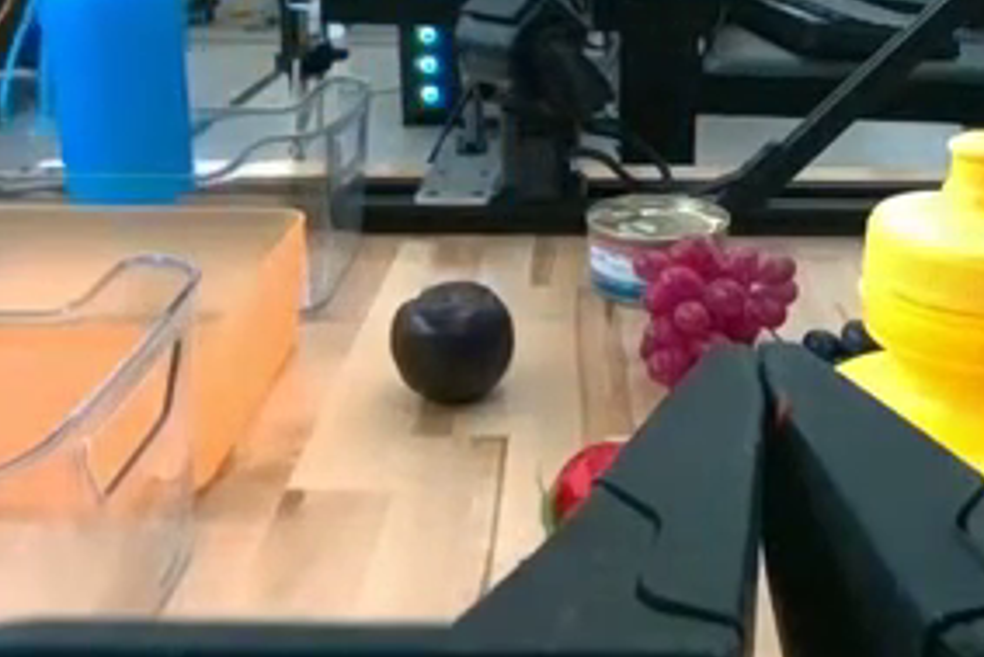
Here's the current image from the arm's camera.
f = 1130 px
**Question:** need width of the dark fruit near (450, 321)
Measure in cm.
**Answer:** Somewhere near 5.6 centimeters.

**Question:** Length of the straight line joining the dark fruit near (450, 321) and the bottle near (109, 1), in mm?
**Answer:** roughly 300 millimeters

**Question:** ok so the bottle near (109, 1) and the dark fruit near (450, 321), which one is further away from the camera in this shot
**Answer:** The bottle is more distant.

